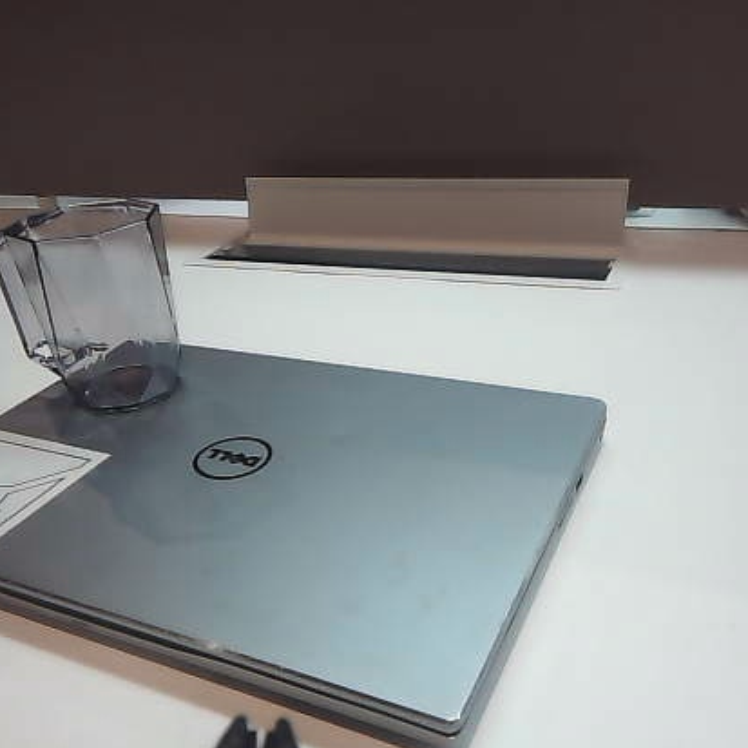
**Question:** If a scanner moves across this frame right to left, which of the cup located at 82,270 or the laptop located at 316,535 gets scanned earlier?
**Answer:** The laptop.

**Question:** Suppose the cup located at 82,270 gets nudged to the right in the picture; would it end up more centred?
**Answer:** Yes.

